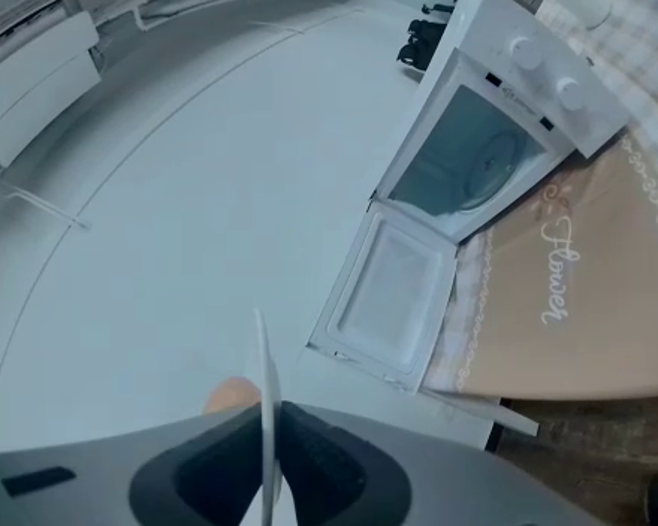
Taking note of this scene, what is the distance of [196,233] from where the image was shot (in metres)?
0.745

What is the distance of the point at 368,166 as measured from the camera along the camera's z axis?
3.508 ft

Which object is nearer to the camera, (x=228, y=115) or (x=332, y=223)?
(x=332, y=223)

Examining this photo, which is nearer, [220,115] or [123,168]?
[123,168]

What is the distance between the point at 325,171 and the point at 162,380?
104.0cm

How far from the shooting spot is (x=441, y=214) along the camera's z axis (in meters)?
0.570

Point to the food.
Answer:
(229,395)

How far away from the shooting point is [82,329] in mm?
490

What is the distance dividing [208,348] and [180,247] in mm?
390

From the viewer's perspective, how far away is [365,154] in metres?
1.103

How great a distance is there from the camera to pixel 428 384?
1.346 ft

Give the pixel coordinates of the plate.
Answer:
[269, 432]

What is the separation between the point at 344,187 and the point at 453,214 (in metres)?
0.526

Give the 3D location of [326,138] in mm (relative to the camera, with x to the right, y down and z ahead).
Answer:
(8, -627, 1095)

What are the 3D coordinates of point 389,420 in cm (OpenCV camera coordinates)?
(22.7, 51.5, 65.9)

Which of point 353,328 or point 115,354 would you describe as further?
point 115,354

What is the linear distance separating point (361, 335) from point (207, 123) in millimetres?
1256

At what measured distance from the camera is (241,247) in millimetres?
765

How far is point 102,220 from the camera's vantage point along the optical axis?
0.667 metres
